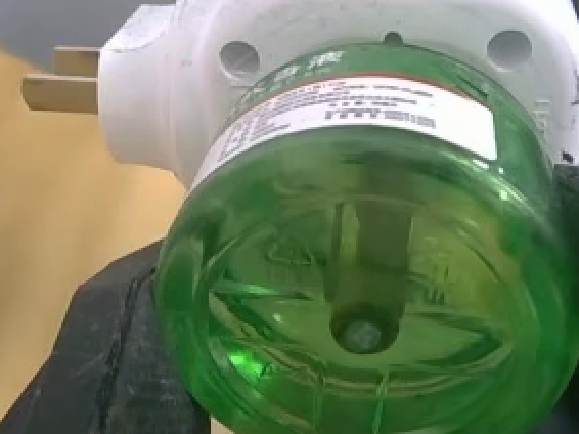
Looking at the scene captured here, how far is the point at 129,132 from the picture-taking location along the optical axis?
0.400 feet

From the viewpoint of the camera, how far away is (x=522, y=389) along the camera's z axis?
0.270 feet

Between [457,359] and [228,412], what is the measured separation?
0.96 inches

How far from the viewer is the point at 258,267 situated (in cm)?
8.1

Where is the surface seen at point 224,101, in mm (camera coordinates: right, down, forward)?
(-9, -16, 111)

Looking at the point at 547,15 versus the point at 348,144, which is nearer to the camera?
the point at 348,144

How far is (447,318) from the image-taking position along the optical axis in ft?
0.27

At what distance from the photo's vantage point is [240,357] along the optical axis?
0.275 feet

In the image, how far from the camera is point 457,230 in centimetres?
7.6

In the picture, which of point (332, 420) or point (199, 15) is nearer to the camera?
point (332, 420)

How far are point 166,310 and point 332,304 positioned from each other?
17 mm

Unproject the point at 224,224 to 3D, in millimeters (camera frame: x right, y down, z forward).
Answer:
(-6, 1, 78)

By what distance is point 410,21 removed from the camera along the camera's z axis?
4.05 inches

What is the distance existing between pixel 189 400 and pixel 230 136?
0.03 metres

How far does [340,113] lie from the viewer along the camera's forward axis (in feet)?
0.26

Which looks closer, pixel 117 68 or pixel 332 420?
pixel 332 420

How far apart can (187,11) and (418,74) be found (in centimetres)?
4.1

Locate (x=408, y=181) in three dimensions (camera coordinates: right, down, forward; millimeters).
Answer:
(11, -3, 76)

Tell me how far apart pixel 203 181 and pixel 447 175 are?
0.076 ft

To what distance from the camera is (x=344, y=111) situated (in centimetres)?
7.9

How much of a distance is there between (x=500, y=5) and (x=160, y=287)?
0.06 metres
